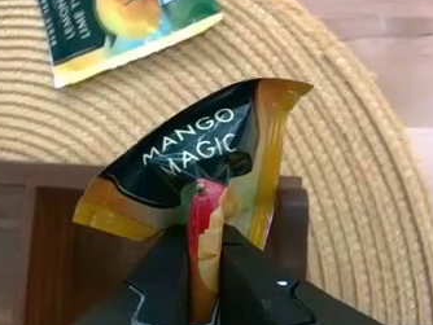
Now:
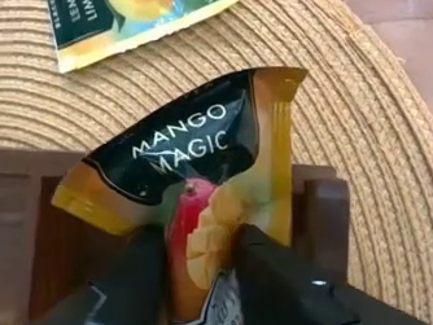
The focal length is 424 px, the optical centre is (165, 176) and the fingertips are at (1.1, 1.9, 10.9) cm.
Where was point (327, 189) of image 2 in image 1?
[292, 198]
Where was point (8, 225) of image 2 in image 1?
[4, 231]
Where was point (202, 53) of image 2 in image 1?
[189, 69]
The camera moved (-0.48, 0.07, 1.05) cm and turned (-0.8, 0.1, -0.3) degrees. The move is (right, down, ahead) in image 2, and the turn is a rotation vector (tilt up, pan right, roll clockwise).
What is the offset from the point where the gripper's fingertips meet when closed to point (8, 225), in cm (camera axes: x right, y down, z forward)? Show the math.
Same point in image 1: (4, 231)
Lens distortion: small
Corrected for the turn = (4, 231) rotated by (0.8, -0.1, 0.3) degrees = (3, 224)
Parallax in x = 3 - 8 = -5 px, too small to triangulate
Depth by eye ~ 16.6 cm
Right of the camera = (x - centre x) * depth / focal length = (8 - 165) * 16.6 / 424 = -6.1 cm
Down from the camera = (y - centre y) * depth / focal length = (225 - 176) * 16.6 / 424 = 1.9 cm
From the fingertips = (right, down, depth) - fingertips = (-6.1, 1.9, 16.6) - (1.1, 1.9, 10.9) = (-7.2, 0.0, 5.7) cm
Between the fingers? no
